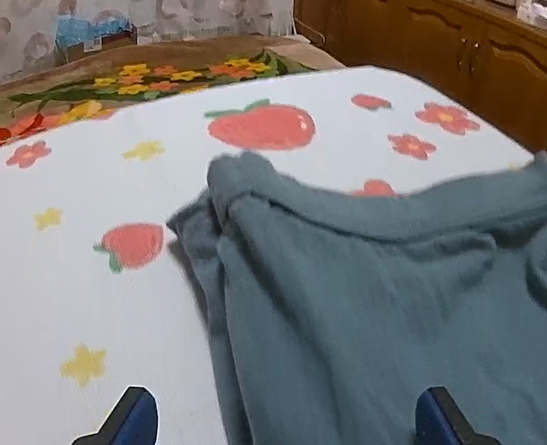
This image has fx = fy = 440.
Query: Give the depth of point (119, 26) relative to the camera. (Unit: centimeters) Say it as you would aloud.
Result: one hundred seventy centimetres
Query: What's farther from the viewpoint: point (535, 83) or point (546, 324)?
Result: point (535, 83)
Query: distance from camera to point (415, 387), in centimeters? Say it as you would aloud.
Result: twelve centimetres
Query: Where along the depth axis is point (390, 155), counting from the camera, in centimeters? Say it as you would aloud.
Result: twenty-eight centimetres
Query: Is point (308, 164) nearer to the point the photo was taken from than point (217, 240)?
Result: no
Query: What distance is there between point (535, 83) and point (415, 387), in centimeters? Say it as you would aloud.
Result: one hundred twenty-seven centimetres
